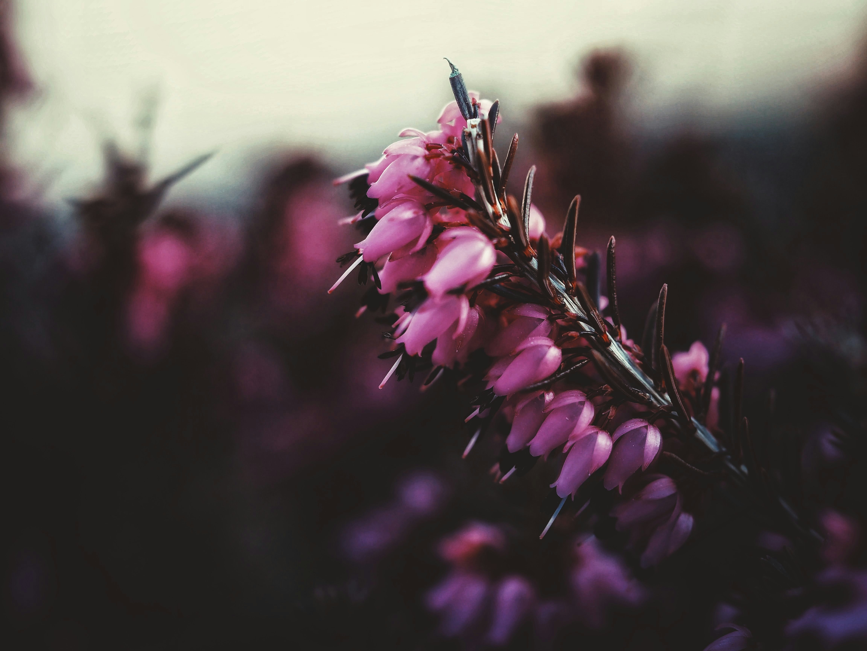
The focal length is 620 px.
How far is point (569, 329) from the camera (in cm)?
5.0
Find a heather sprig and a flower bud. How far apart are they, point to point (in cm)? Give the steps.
Heather sprig: pixel (544, 336), depth ~ 4.9 cm
Flower bud: pixel (631, 451), depth ~ 4.8 cm
Gap across the image ~ 1.1 cm
Depth gap = 4.9 - 4.8 = 0.1 cm
Total distance = sqrt(gap across the image**2 + depth gap**2) = sqrt(1.1**2 + 0.1**2) = 1.1 cm
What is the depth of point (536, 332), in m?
0.049
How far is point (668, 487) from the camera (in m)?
0.052
